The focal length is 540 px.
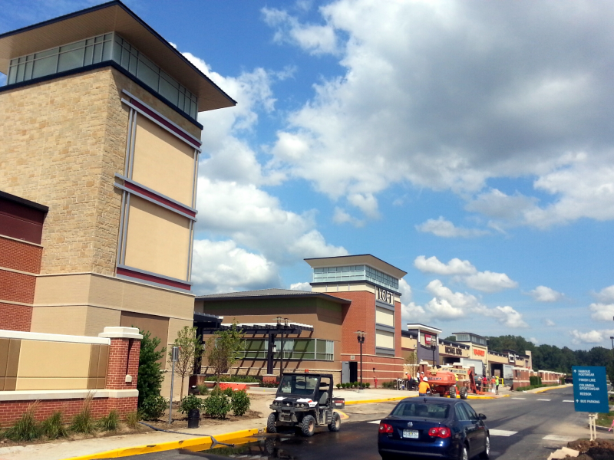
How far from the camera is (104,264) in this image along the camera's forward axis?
22.2m

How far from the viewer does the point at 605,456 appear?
12.8 metres

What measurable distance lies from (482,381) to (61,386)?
5024 centimetres

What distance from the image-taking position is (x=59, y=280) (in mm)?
21812

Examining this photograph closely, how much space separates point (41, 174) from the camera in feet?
77.2

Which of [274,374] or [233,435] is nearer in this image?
[233,435]

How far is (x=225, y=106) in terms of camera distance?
31281mm

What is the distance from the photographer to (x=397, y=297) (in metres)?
61.7

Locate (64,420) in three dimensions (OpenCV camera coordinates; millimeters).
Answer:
(-6788, 5329, 15078)

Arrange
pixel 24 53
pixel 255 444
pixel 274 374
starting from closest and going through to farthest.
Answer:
pixel 255 444 < pixel 24 53 < pixel 274 374

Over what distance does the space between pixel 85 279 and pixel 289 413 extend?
10148 mm

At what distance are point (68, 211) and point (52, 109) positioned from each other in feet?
16.6

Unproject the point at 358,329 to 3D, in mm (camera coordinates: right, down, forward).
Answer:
(4995, 9584, 52031)

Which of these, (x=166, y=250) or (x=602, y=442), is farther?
(x=166, y=250)

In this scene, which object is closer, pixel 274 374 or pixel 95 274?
pixel 95 274

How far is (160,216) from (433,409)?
17.7 m

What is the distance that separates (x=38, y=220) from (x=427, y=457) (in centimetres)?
1872

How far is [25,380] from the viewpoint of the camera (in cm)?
1462

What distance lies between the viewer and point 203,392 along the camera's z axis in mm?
29078

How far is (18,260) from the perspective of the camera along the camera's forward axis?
21641mm

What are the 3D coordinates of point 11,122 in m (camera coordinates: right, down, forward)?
(-13.73, -5.00, 25.03)

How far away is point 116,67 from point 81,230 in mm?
7258

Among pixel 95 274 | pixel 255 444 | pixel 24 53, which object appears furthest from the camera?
pixel 24 53
